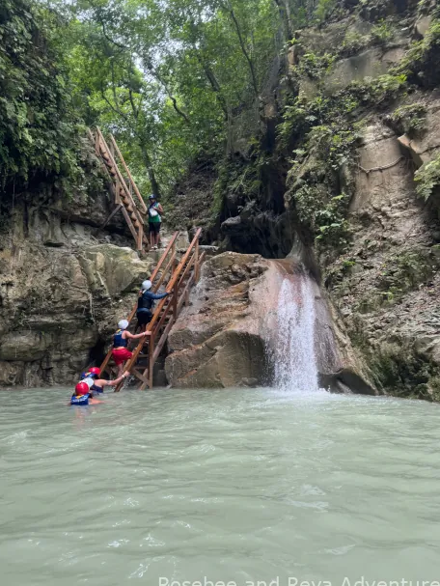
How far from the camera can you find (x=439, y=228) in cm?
863

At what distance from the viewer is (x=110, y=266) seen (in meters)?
12.3

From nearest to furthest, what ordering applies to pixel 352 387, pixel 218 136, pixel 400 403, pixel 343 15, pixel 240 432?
pixel 240 432
pixel 400 403
pixel 352 387
pixel 343 15
pixel 218 136

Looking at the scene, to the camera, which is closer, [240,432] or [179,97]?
[240,432]

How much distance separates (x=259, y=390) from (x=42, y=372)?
662 cm

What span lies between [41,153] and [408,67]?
993 cm

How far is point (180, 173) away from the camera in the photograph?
22.5m

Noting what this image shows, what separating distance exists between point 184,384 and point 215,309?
2.06m

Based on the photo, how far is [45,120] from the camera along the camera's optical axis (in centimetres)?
1260

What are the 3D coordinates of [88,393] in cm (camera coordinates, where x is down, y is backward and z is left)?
(164, -718, 216)

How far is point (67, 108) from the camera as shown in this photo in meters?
13.6

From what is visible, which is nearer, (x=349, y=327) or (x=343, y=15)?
(x=349, y=327)

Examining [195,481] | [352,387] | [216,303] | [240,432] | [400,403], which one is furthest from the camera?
[216,303]

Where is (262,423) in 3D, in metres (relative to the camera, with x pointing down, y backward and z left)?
(1.47, -4.94, -0.49)

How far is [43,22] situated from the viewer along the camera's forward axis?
13211 millimetres

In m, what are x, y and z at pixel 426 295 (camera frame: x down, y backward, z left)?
(0.05, -7.94, -3.76)

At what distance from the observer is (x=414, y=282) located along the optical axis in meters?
8.33

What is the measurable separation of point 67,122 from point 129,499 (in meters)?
13.2

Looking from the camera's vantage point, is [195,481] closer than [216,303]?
Yes

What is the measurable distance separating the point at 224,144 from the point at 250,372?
47.8ft

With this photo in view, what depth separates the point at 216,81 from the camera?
2038cm

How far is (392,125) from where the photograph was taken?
1051 centimetres

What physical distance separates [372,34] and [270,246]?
7.15m
